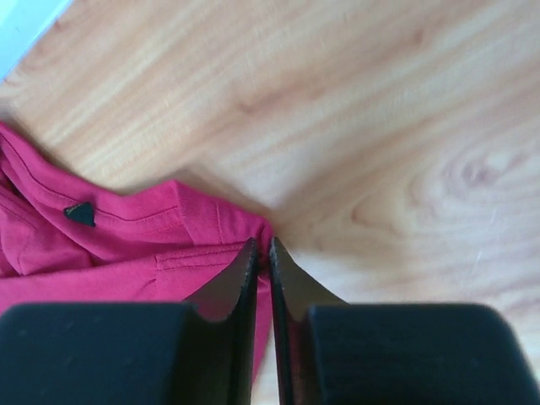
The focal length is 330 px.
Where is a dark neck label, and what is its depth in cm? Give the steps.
Pixel: (81, 213)
Opposite edges: (65, 215), (94, 214)
Size in pixels = sqrt((94 - 65)**2 + (215 - 214)**2) = 29 px
Actual size ~ 1.7 cm
Depth = focal length * actual size / size in pixels = 330 * 1.7 / 29 = 19.3 cm
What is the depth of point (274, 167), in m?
0.143
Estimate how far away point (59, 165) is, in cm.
18.9
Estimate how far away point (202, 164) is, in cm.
15.5
